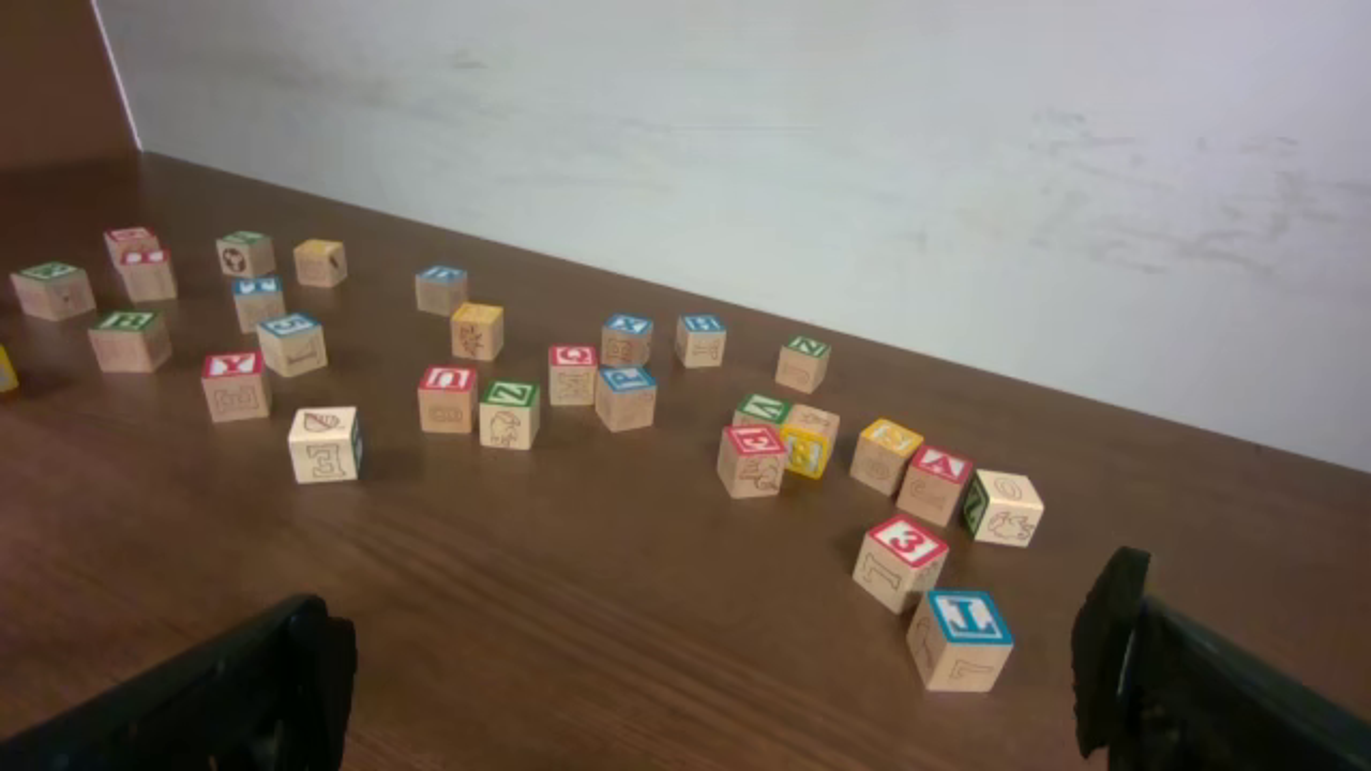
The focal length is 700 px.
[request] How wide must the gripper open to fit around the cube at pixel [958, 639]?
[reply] roughly 4.4 cm
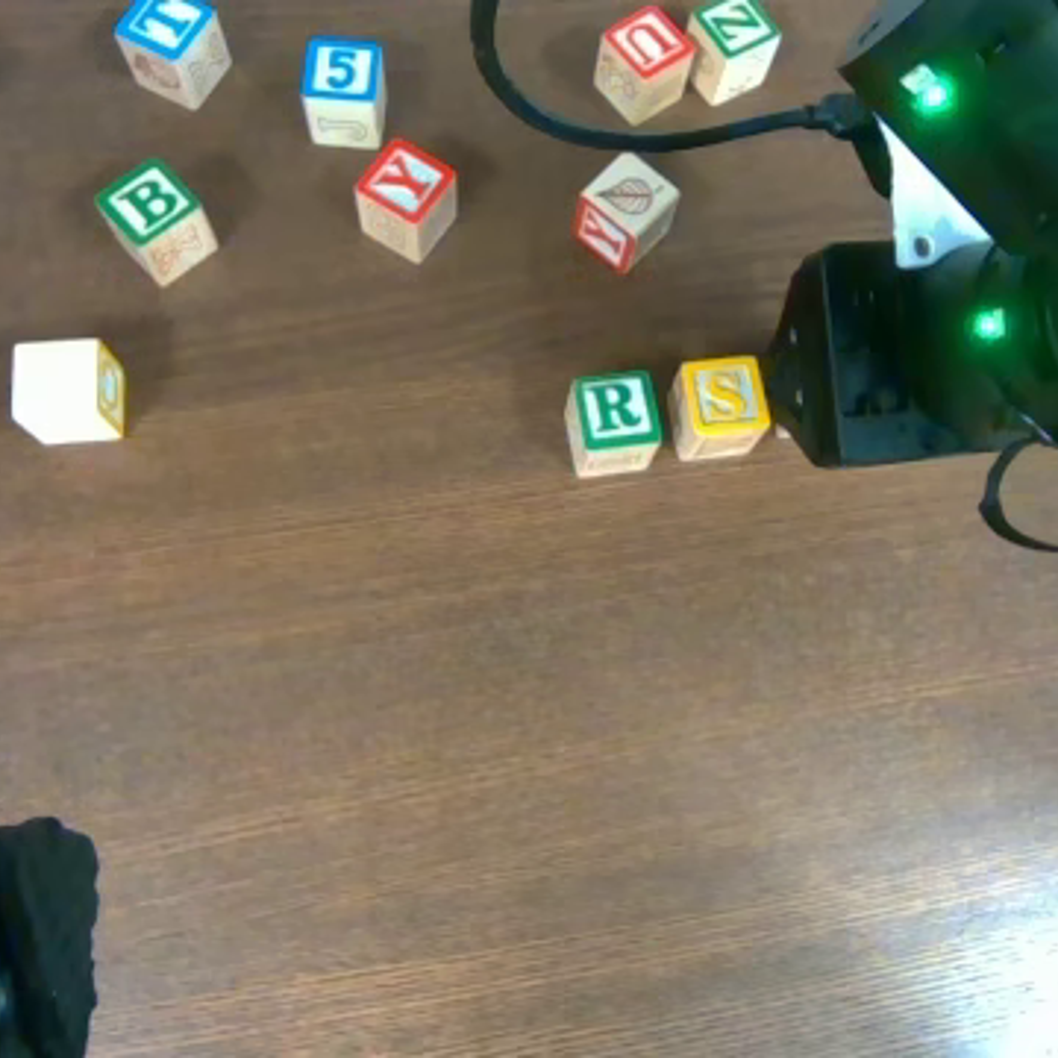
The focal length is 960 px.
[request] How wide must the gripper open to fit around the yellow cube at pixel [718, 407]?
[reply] roughly 3.6 cm
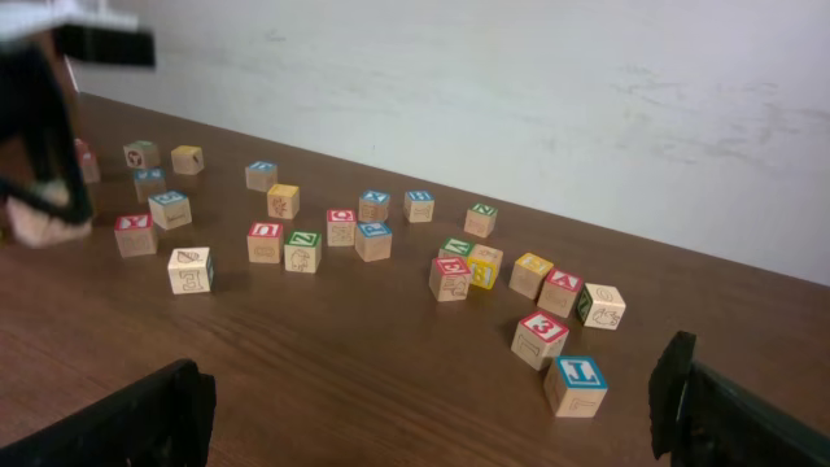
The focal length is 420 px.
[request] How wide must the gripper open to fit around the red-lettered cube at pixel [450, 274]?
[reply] roughly 4.0 cm
